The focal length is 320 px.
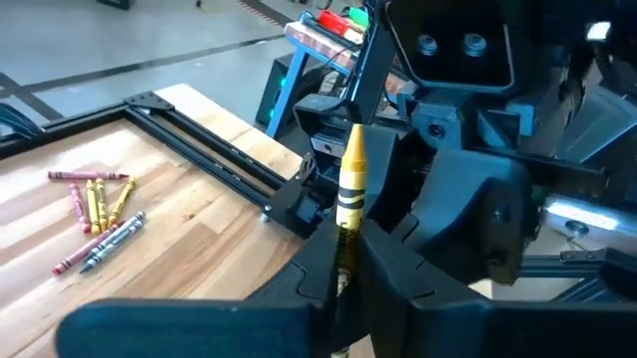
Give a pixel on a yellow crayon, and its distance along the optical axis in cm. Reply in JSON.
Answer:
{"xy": [349, 179], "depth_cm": 9.6}

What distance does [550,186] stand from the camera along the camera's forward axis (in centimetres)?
11.2

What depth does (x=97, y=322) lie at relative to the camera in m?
0.033

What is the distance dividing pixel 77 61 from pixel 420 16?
2.606 m

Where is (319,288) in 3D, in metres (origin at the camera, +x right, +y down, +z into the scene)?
(0.000, 0.021, 0.062)

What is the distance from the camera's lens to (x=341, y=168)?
0.321ft

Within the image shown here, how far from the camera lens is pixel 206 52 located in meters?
2.864

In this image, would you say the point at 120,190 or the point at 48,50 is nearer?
the point at 120,190

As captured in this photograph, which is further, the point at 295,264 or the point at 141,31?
the point at 141,31

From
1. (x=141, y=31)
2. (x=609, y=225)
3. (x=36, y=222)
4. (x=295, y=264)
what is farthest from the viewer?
(x=141, y=31)

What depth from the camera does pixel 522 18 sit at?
0.337 feet

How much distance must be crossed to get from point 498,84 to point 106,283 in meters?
0.416

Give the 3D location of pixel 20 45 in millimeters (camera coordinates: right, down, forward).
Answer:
(-1836, -835, 1954)

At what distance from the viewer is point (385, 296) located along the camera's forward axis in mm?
72

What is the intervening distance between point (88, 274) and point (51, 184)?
15.0 centimetres

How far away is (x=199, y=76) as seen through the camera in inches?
98.66

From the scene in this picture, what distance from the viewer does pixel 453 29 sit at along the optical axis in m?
0.117

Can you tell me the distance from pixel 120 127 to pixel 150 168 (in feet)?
0.348
